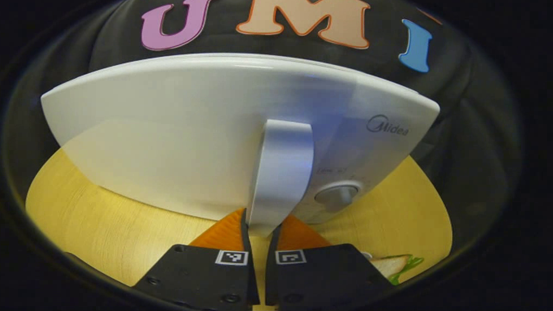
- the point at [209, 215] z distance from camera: 18.7 centimetres
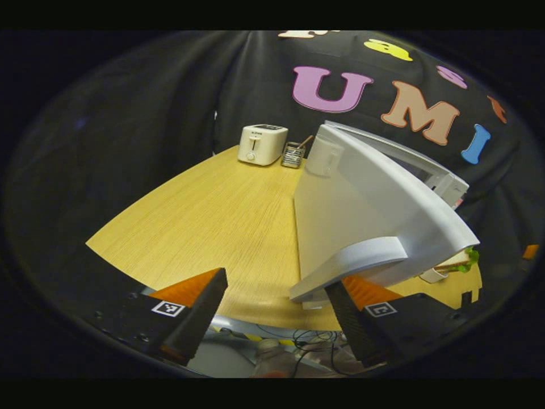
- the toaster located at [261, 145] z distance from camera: 57.0 centimetres
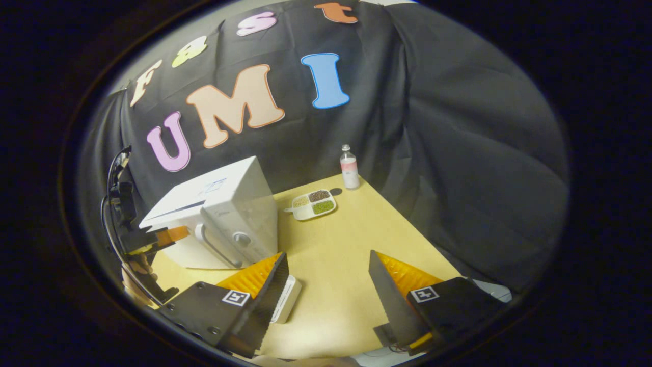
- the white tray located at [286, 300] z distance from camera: 24.6 centimetres
